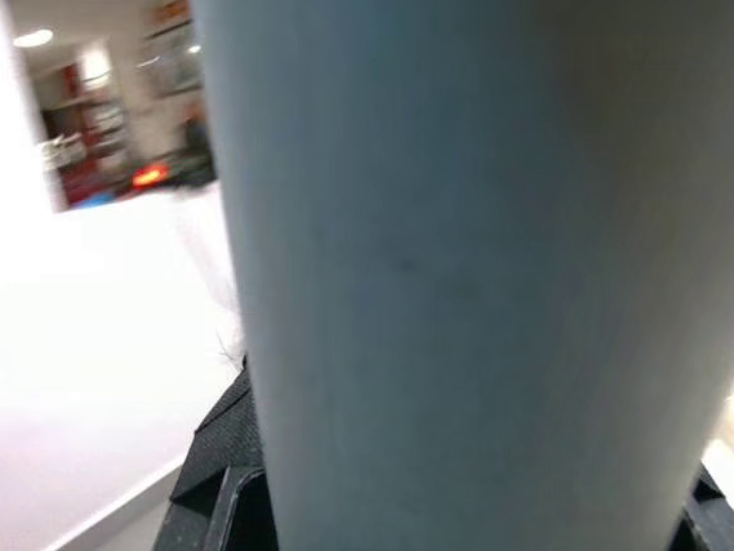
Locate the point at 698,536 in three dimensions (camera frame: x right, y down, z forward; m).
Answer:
(0.040, 0.032, 0.064)

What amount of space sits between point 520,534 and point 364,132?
4.6 centimetres

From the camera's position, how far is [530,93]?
37mm

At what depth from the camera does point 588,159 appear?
0.039 metres

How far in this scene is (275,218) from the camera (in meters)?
0.048

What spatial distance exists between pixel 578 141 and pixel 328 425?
3.7 cm

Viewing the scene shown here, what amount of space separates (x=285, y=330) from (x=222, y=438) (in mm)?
29

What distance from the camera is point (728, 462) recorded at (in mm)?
325

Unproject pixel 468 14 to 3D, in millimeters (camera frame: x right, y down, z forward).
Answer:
(7, -18, 35)

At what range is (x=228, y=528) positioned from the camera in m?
0.063

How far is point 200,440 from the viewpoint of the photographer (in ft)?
0.243

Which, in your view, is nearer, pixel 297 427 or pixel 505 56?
pixel 505 56

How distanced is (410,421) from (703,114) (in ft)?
0.118

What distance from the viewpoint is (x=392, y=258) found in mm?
44

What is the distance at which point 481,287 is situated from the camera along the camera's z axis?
4.4cm

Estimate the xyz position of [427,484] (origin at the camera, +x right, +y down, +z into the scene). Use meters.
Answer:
(0.006, 0.022, 0.055)

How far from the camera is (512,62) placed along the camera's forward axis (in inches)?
1.43

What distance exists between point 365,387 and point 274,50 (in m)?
0.031

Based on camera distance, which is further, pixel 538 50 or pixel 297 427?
pixel 297 427
